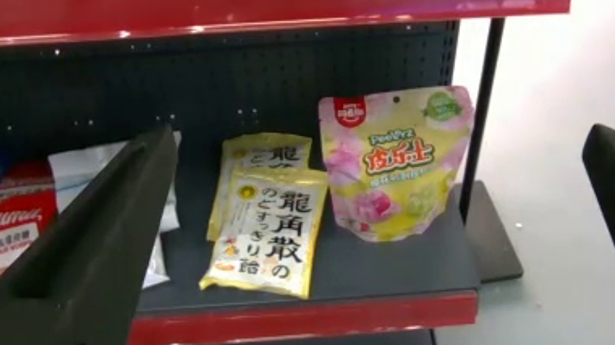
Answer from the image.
<question>How far into the scene is the spot at (169, 91), counting from the camera?
a. 16.0 cm
b. 35.1 cm
c. 76.8 cm</question>
<answer>c. 76.8 cm</answer>
<question>How far into the scene is the spot at (316, 174), counting from the camera?
a. 75.3 cm
b. 24.2 cm
c. 35.3 cm
d. 51.6 cm</question>
<answer>a. 75.3 cm</answer>
<question>How far into the scene is the spot at (256, 198), counting from the camera?
a. 40.1 cm
b. 71.5 cm</question>
<answer>b. 71.5 cm</answer>
<question>How far into the scene is the spot at (432, 42), counting from the camera?
a. 124.1 cm
b. 42.8 cm
c. 72.9 cm</question>
<answer>c. 72.9 cm</answer>
<question>How far into the scene is the spot at (330, 38), counting from the camera?
a. 71.8 cm
b. 47.5 cm</question>
<answer>a. 71.8 cm</answer>
<question>How far into the scene is the spot at (609, 323), counting from the camera?
a. 114.3 cm
b. 170.8 cm</question>
<answer>a. 114.3 cm</answer>
